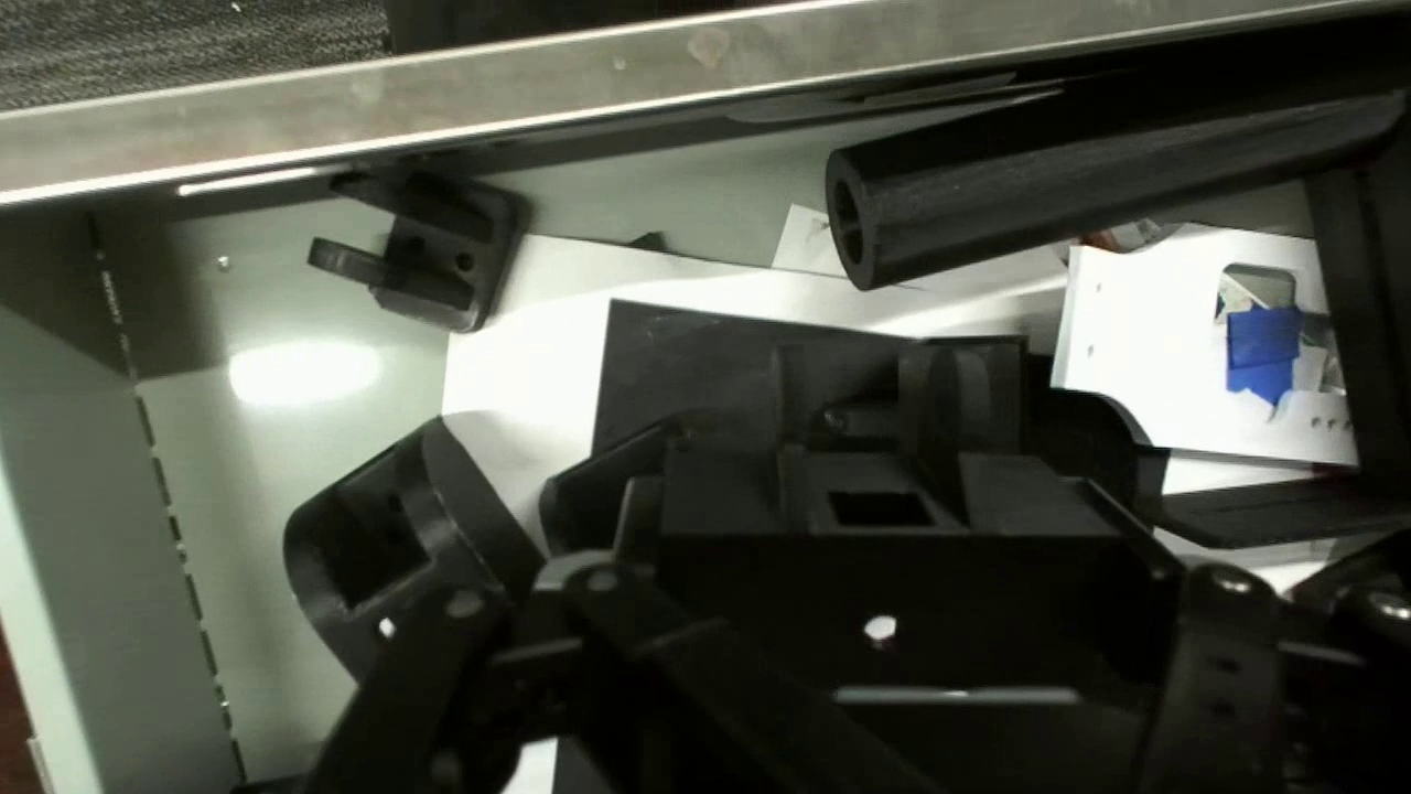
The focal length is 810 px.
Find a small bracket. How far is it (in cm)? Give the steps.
Location: (441, 254)
Opposite edges: (395, 312), (438, 174)
Size in pixels = sqrt((438 - 395)^2 + (312 - 174)^2) = 145 px
True size ≈ 4.0 cm
Depth = focal length * true size / size in pixels = 810 * 4.0 / 145 = 22.3 cm
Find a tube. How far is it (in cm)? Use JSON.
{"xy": [993, 193], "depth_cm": 21.1}
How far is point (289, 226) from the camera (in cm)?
23.1
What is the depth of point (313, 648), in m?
0.250
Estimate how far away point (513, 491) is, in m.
0.246
